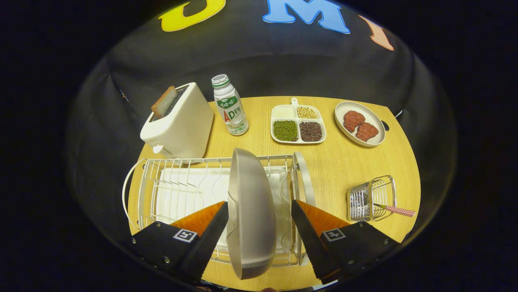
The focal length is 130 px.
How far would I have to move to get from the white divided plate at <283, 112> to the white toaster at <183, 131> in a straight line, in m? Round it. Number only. 0.30
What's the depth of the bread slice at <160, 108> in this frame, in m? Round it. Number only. 0.22
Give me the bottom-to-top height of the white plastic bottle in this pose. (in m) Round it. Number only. 0.19
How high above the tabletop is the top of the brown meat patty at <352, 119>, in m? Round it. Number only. 0.03
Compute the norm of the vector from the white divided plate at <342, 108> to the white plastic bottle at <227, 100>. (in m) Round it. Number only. 0.39
